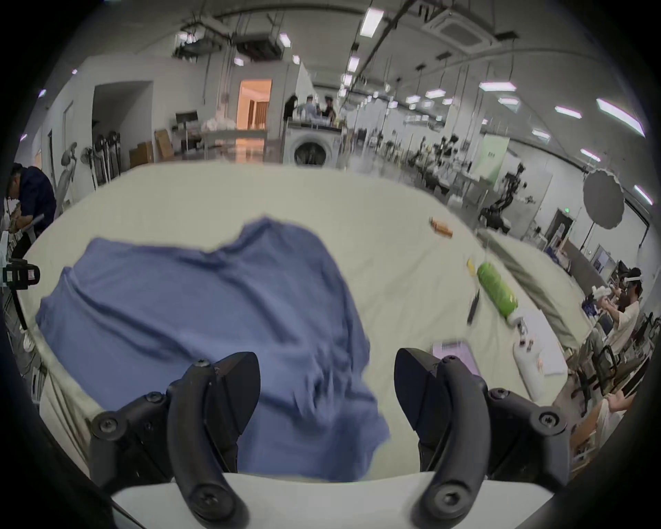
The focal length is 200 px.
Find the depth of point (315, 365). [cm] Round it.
about 20 cm

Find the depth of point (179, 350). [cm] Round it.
about 18 cm

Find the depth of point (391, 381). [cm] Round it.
about 21 cm

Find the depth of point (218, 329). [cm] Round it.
about 22 cm

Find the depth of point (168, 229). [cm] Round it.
about 36 cm

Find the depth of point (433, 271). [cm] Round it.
about 40 cm

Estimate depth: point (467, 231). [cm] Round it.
about 69 cm

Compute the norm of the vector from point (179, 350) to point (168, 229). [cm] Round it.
about 33 cm

